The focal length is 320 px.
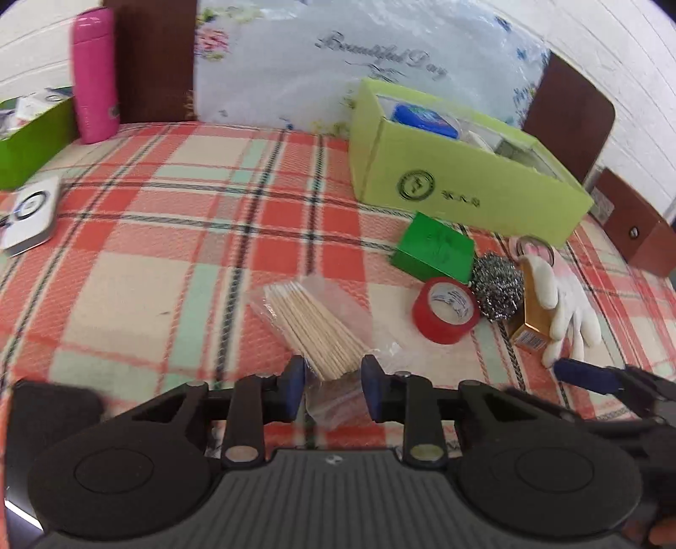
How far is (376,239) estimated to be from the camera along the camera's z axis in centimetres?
26.1

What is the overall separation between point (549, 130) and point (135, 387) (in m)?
0.611

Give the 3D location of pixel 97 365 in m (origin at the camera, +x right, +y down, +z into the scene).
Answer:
(-0.138, 0.046, 0.141)

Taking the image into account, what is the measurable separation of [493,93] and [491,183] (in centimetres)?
21.3

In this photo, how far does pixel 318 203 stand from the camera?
27.5 cm

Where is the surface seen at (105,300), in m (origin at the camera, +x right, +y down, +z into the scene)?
(-0.151, 0.009, 0.168)

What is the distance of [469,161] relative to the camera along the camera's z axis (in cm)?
24.8

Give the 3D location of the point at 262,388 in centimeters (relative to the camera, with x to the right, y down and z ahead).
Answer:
(-2.4, 3.4, 9.9)

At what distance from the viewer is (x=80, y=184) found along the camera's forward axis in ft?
0.762

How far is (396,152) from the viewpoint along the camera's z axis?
24.6cm

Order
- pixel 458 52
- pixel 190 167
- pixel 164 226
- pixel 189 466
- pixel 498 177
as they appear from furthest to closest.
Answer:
pixel 458 52
pixel 190 167
pixel 498 177
pixel 164 226
pixel 189 466

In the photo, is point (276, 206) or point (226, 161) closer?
point (276, 206)

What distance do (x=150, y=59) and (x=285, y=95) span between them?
205mm

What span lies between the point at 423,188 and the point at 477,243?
3.19 inches

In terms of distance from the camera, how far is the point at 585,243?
0.378 metres

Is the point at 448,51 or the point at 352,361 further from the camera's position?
the point at 448,51

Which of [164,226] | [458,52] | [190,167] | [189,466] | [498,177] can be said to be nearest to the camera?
[189,466]

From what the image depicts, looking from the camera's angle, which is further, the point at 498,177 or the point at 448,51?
the point at 448,51

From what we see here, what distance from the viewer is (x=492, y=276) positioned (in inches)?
8.21

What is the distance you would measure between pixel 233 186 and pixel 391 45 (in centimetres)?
27.3

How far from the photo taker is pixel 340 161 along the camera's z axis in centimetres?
34.0

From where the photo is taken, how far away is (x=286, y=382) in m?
0.109

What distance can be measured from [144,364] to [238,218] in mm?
139
